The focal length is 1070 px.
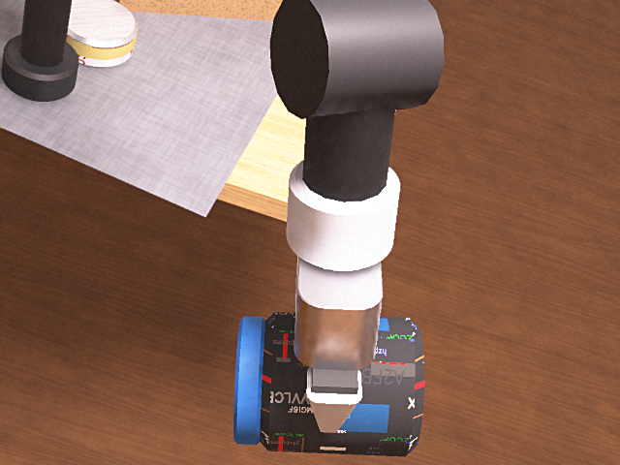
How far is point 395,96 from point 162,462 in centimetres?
118.6

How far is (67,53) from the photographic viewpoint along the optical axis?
1072 mm

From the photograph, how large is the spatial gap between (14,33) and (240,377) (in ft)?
2.181

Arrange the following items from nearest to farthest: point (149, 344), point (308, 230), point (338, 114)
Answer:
1. point (338, 114)
2. point (308, 230)
3. point (149, 344)

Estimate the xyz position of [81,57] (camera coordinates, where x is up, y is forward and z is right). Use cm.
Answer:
(18.1, 111.0, -23.6)

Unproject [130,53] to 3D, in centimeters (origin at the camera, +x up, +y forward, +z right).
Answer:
(19.0, 113.8, -19.1)

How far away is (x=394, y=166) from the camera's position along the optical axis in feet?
7.143

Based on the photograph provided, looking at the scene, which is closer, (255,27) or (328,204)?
(328,204)

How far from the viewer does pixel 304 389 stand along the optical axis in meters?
0.588

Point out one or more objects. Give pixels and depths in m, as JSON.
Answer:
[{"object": "jar", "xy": [287, 406], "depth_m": 0.589}]

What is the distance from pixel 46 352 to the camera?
164.7cm

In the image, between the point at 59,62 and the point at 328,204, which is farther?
the point at 59,62

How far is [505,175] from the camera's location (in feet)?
7.403

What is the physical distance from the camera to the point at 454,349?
188.6cm

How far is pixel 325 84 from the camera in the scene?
18.27 inches

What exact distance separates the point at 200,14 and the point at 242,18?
5.2 cm

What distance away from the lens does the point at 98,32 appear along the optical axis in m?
1.108

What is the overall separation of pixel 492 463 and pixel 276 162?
84.7cm
